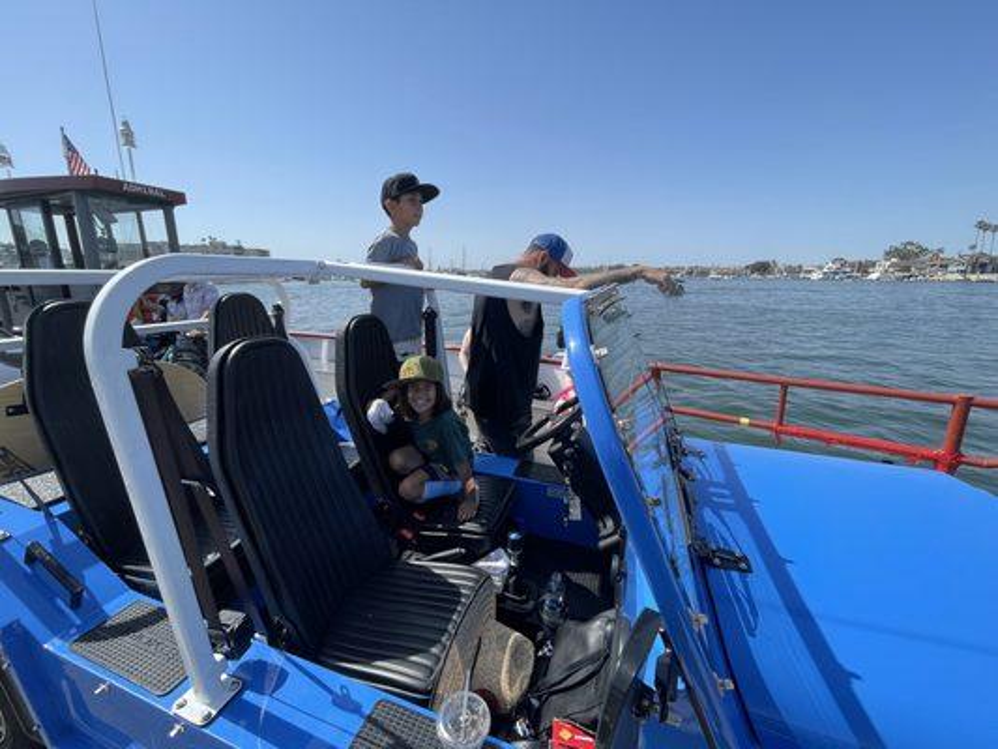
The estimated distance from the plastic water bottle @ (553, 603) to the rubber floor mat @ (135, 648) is 1.1 metres.
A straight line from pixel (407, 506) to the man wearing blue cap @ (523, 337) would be 0.9 metres long.
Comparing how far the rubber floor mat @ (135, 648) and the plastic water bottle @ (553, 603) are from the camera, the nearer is the rubber floor mat.
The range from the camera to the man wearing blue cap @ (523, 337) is 2.5 metres.
